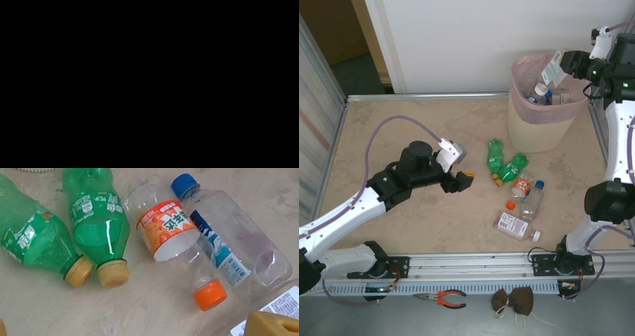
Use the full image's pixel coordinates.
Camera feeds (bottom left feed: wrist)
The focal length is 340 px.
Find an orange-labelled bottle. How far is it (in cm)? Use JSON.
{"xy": [166, 228], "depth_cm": 35.2}
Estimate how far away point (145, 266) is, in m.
0.386
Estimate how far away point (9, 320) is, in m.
0.334
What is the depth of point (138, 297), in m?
0.362
